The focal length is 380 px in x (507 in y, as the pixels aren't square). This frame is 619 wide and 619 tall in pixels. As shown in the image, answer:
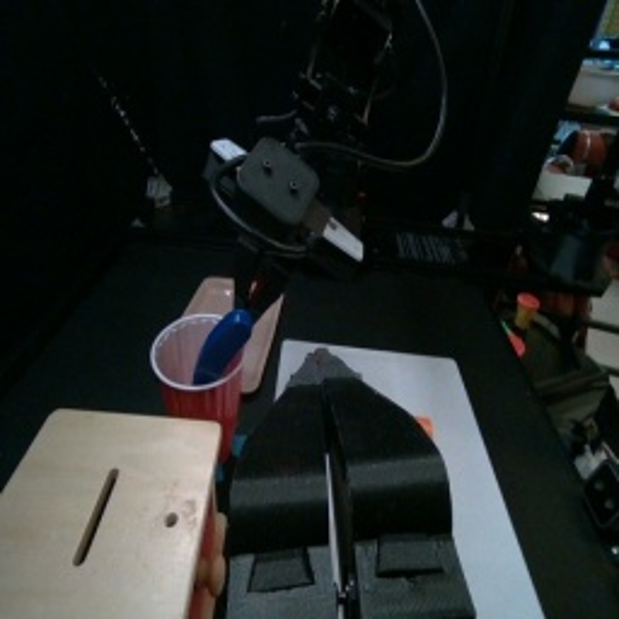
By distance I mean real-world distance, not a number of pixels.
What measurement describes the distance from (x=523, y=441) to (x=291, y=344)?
0.33 meters

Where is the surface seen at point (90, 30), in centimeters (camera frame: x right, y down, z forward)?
(-37.5, -36.5, 64.4)

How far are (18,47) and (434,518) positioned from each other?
0.67m

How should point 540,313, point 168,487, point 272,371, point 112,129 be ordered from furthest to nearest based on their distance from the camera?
point 540,313 > point 112,129 > point 272,371 > point 168,487

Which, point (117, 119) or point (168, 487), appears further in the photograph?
point (117, 119)

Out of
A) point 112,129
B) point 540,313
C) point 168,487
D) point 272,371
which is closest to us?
point 168,487

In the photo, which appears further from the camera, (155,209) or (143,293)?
(155,209)

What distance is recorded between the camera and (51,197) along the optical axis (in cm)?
58.1

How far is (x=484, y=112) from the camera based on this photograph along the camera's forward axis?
29.53 inches

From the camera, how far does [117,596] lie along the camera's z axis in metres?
0.23

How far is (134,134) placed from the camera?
0.80 meters

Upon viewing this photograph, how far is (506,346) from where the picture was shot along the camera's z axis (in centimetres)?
61.9

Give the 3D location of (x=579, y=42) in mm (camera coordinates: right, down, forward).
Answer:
(486, -367, 676)

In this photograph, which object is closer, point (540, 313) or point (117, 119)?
point (117, 119)

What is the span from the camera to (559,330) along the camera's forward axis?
0.94 m

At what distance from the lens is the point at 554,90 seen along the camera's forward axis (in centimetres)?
71.1

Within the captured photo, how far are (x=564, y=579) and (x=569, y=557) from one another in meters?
0.02

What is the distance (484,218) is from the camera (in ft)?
2.74

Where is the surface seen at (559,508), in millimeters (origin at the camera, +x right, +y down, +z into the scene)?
(284, 166, 426)

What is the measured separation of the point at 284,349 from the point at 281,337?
0.98 inches

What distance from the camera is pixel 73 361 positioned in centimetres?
51.5

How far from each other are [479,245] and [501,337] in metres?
0.27

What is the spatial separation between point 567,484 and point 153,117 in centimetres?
90.2
